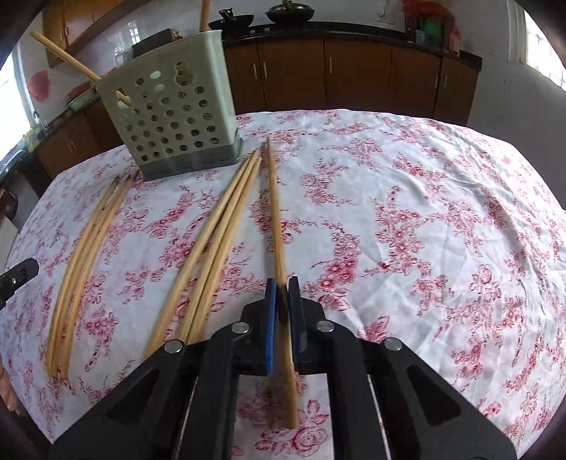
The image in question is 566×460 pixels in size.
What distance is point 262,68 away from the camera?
101.2cm

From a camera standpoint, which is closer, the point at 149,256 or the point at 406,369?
the point at 406,369

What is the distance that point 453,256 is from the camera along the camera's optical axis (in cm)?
12.8

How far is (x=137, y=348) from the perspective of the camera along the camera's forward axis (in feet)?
0.352

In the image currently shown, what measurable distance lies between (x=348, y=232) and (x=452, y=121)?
68.70 inches

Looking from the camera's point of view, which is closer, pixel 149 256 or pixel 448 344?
pixel 448 344

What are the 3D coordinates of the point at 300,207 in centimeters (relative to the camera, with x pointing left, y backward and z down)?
(-1.5, -17.4, -1.8)

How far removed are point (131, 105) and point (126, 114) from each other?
0.043 feet

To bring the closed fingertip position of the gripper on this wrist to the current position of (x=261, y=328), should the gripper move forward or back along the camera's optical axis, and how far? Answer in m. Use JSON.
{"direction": "back", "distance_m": 0.054}

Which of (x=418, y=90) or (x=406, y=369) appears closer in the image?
(x=406, y=369)

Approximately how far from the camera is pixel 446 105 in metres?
1.021

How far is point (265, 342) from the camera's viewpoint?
0.221ft

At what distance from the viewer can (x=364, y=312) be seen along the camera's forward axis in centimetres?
11.5

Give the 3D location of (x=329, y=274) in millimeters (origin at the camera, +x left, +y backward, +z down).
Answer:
(-30, -134, 28)

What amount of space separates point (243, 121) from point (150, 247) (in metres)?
0.226

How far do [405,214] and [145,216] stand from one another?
0.238 meters

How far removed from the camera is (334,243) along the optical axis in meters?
0.149

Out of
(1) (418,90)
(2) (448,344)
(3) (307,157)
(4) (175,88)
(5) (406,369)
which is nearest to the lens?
(5) (406,369)

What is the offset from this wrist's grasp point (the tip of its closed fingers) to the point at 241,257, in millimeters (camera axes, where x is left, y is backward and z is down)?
(29, -19, -17)

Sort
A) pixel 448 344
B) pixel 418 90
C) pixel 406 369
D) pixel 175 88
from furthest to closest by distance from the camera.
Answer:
pixel 418 90 > pixel 175 88 > pixel 448 344 > pixel 406 369

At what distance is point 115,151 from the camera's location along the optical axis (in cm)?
31.9

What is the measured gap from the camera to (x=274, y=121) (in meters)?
0.282

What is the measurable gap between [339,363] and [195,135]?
22.0cm

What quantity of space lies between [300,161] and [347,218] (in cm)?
8.7

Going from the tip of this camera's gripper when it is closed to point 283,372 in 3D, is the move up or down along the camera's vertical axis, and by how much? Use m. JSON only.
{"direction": "down", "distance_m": 0.039}

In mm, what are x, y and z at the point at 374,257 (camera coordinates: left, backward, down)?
(-62, -137, 19)

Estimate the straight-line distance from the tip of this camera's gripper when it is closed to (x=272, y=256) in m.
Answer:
0.027
